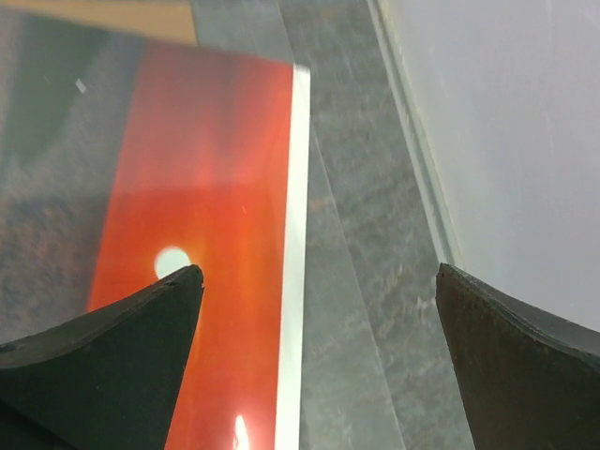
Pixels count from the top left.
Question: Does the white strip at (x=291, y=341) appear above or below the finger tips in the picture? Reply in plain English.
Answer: In the picture, the white strip at (x=291, y=341) is below the finger tips.

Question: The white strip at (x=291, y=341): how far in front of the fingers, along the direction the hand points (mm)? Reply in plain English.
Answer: The approach-axis offset between the TCP and the white strip at (x=291, y=341) is 42 mm.

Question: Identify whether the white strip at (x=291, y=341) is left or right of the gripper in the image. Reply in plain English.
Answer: The white strip at (x=291, y=341) is positioned to the gripper's left.

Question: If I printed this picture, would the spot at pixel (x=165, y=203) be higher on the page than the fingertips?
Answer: Yes.

